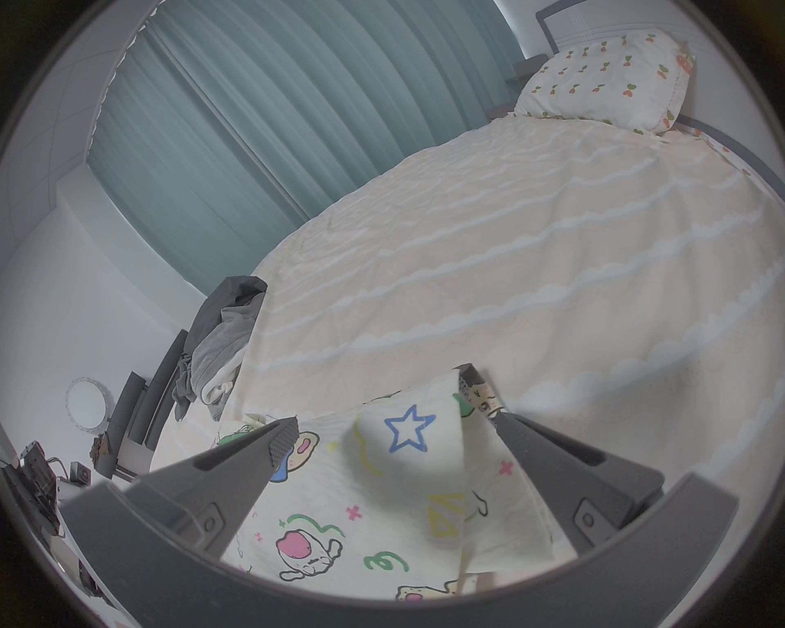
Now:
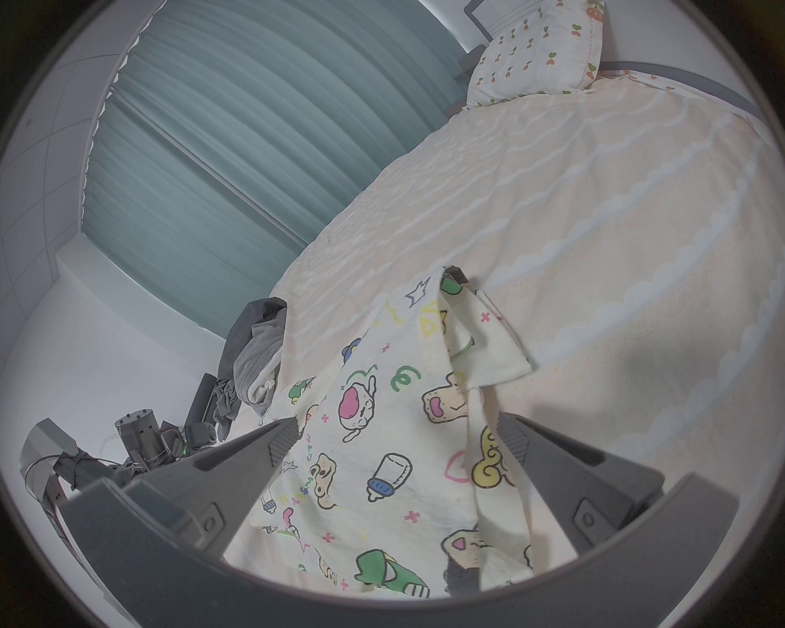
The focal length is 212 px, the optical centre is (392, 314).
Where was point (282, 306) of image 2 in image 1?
[261, 289]
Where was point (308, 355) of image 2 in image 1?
[270, 373]
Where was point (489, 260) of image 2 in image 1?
[531, 354]
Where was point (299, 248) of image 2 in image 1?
[299, 220]
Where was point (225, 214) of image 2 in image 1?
[229, 169]
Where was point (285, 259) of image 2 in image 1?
[283, 228]
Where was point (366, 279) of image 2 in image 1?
[353, 299]
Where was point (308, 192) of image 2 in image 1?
[321, 163]
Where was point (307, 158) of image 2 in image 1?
[328, 126]
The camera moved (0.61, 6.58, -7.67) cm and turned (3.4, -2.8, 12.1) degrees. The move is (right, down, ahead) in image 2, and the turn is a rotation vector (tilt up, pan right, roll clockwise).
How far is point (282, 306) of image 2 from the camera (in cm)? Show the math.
Match in image 1: (261, 289)
Lens distortion: too large to triangulate
Estimated depth ~ 63.0 cm
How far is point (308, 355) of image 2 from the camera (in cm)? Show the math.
Match in image 1: (270, 373)
Lens distortion: too large to triangulate
Estimated depth ~ 35.8 cm
